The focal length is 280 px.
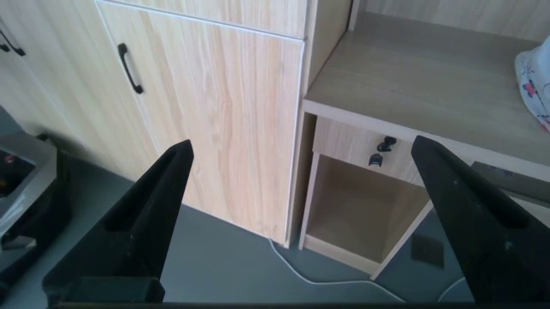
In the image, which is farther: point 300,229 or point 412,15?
point 300,229

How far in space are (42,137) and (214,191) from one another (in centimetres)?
80.6

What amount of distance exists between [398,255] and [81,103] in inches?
47.79

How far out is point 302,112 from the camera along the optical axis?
0.570m

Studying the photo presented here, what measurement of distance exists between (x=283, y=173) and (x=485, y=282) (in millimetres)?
637

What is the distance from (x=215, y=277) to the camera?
1001 millimetres

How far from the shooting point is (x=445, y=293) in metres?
1.003

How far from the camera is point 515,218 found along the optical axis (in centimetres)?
8.3

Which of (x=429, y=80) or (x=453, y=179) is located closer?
(x=453, y=179)

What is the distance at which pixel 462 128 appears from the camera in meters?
0.493

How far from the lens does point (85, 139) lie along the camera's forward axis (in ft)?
3.416

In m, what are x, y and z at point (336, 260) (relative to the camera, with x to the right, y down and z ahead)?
(0.229, 0.360, 1.040)

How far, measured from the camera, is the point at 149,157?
3.058ft

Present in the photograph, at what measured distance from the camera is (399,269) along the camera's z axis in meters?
1.046

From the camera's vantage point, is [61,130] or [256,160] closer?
[256,160]

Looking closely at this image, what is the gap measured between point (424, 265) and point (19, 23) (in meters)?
1.455

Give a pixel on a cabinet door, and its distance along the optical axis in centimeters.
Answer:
(215, 112), 65.3 centimeters

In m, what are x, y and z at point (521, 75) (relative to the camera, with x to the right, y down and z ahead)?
(0.488, -0.175, 0.555)
